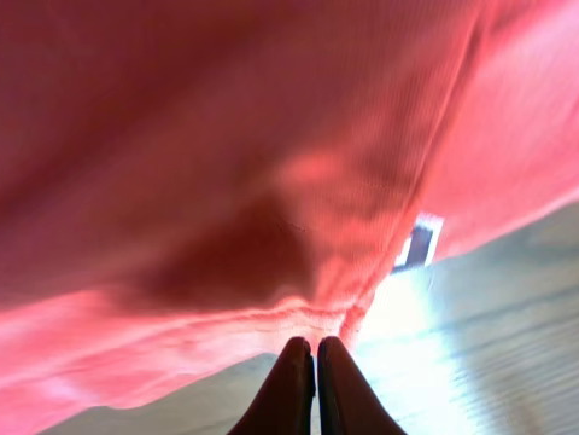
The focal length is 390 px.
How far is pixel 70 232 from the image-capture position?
0.317 feet

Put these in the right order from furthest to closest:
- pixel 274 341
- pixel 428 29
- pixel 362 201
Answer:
pixel 274 341 → pixel 362 201 → pixel 428 29

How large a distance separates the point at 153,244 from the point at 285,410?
0.06 m

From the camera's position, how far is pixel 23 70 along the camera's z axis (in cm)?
7.9

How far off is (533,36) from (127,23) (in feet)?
0.28

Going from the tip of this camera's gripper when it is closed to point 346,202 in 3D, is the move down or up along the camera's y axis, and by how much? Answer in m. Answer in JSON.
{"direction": "up", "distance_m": 0.038}

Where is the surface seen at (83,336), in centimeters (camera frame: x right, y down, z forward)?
(-5.6, 3.2, 11.0)

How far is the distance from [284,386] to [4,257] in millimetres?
76

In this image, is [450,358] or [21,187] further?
[450,358]

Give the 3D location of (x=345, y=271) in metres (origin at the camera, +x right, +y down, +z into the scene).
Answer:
(0.016, 0.015, 0.108)

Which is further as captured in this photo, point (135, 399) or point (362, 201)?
point (135, 399)

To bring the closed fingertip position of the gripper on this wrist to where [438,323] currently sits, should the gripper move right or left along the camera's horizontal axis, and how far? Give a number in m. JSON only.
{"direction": "right", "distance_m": 0.046}

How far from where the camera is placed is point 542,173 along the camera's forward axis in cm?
9.9

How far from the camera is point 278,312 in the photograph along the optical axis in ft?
0.37

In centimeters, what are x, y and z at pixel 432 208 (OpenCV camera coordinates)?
(3.8, -0.2, 10.2)

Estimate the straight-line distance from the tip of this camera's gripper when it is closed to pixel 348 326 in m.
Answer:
0.03

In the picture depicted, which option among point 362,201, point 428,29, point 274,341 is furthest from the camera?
point 274,341

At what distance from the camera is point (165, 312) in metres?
0.11

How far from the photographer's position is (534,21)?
79mm

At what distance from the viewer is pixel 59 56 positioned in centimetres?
7.8

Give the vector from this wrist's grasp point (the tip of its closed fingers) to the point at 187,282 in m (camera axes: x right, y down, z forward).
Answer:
(-0.033, -0.017, 0.012)

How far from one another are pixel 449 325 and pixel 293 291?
0.203 ft

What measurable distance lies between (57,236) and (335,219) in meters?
0.07

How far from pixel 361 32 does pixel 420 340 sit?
0.342 feet

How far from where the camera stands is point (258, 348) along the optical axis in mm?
125

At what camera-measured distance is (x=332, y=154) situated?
0.301 ft

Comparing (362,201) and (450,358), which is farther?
(450,358)
